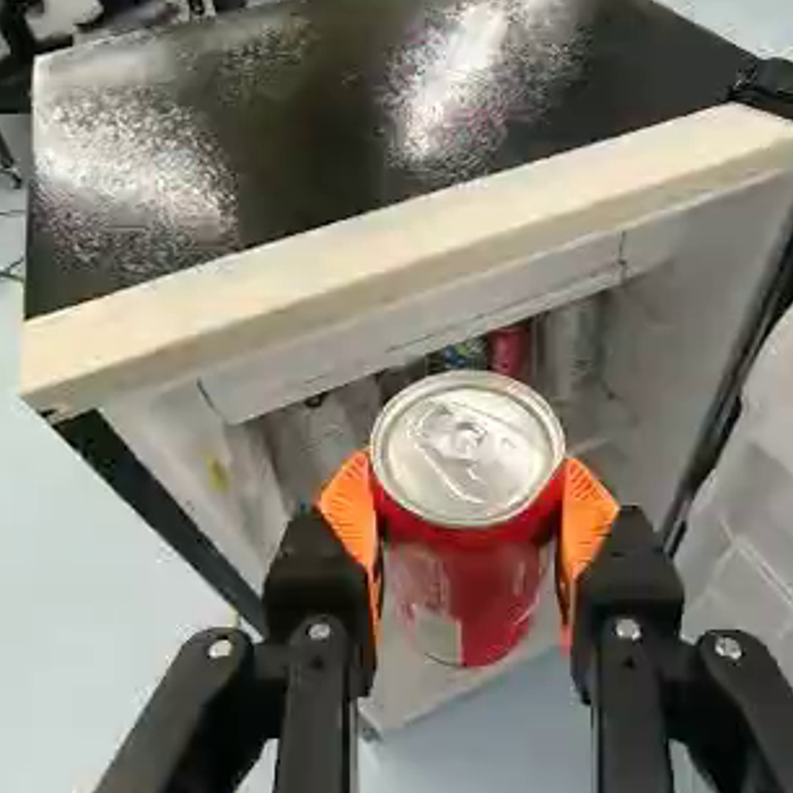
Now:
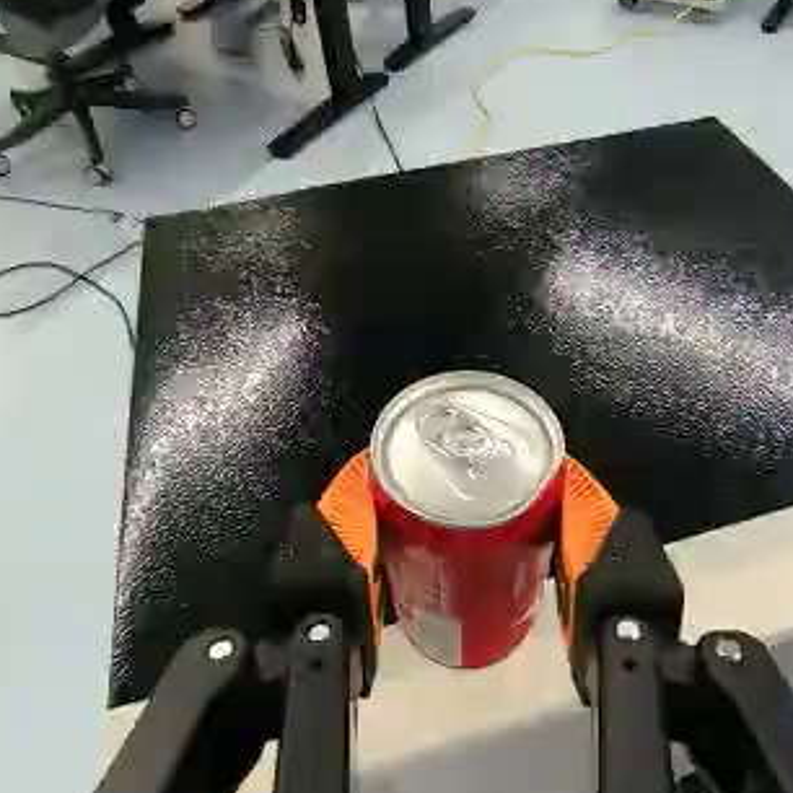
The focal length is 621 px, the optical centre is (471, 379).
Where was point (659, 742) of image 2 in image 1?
on the gripper
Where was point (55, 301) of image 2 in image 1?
out of view
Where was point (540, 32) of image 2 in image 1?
hidden
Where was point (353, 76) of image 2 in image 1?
hidden
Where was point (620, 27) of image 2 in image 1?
out of view
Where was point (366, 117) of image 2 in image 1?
hidden
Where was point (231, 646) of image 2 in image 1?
on the gripper
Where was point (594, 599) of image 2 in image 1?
on the gripper
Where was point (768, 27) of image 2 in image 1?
out of view
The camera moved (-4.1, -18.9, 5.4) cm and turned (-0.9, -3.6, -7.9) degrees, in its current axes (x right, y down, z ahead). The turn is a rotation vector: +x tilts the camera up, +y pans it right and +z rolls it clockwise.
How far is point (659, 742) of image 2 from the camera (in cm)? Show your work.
In image 1: it moves with the camera, so can't triangulate
Depth by eye ≈ 10.4 cm
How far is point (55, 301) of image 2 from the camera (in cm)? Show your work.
In image 1: out of view, so can't triangulate
Depth by eye ≈ 155.1 cm
